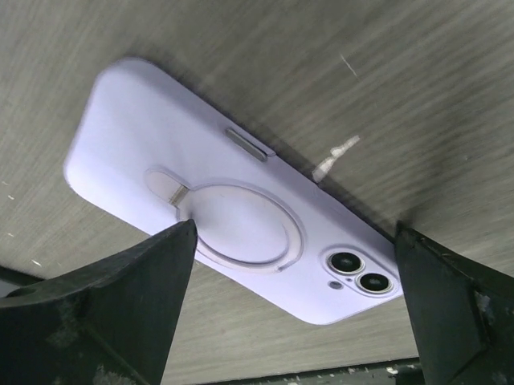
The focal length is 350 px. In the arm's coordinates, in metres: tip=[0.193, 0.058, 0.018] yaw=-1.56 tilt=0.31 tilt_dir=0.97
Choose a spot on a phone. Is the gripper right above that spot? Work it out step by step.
Phone: at (167, 164)
Going straight down, the gripper lands at: (293, 232)
Offset right in the picture ≈ -0.050 m
Offset up in the picture ≈ 0.030 m
Picture right, in the arm's axes = (cos(yaw), sin(yaw)) = (cos(-1.56), sin(-1.56)) = (0.011, -1.000)
Picture up, in the arm's axes = (-sin(yaw), cos(yaw)) = (1.000, 0.011)
Move = offset right × picture right + offset up × picture up = -0.050 × (0.011, -1.000) + 0.030 × (1.000, 0.011) = (0.029, 0.050) m
Goal = tip + move = (0.193, 0.058) + (0.029, 0.050) = (0.222, 0.108) m
Length of the move = √(0.029² + 0.050²) = 0.058 m
Lined up (within 0.02 m)? 0.058 ≥ 0.02, so no
